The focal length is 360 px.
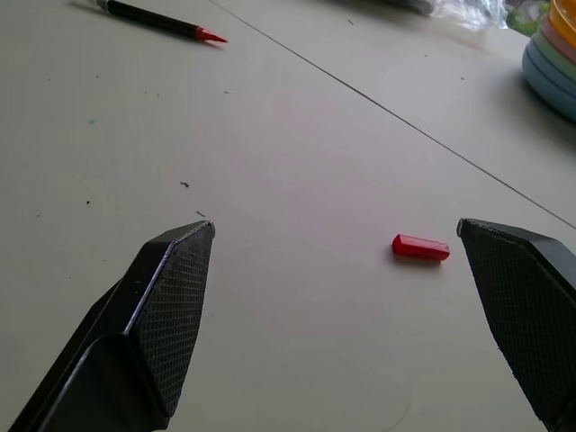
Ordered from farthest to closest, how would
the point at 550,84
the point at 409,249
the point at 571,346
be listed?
the point at 550,84 → the point at 409,249 → the point at 571,346

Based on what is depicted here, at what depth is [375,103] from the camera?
0.312 metres

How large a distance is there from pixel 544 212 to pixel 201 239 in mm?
279

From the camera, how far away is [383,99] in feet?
1.040

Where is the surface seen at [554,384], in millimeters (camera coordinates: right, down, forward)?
(50, 31, 65)

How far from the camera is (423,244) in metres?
0.207

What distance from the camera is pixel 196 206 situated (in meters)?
0.198

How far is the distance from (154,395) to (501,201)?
27.7cm

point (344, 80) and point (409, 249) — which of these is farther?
point (344, 80)

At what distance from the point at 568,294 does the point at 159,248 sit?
0.255ft

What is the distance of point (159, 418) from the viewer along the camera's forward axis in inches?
2.64

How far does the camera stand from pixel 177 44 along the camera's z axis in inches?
11.91

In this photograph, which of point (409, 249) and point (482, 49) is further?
point (482, 49)

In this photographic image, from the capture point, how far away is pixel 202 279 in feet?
0.306

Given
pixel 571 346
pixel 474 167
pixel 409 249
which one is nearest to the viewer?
pixel 571 346

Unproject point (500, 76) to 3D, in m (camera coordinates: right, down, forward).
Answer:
(0.260, -0.166, 0.419)

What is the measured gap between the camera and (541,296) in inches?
2.67

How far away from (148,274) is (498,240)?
0.078 meters

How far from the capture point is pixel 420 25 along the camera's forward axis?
474 mm

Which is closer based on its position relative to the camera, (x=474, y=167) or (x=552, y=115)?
(x=474, y=167)

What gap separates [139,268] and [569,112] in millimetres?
456

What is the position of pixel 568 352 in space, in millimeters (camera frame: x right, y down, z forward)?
(50, 24, 62)
